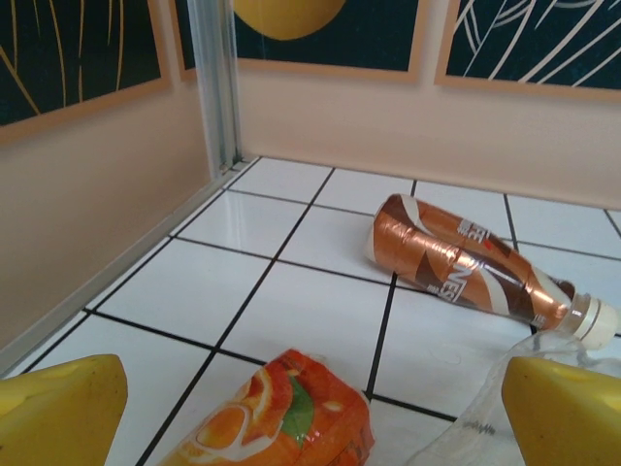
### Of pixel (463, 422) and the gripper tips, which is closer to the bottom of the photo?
pixel (463, 422)

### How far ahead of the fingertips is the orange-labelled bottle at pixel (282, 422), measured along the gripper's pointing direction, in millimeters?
28 millimeters

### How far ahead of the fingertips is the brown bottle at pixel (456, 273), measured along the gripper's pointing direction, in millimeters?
150 millimeters

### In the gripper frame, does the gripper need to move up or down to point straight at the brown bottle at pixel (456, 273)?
down

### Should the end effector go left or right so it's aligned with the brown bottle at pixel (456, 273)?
right

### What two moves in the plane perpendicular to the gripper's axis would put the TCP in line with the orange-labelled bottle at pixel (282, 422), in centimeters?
1.1 centimeters left; 5.4 centimeters down

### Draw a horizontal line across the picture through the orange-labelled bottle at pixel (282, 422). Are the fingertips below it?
no

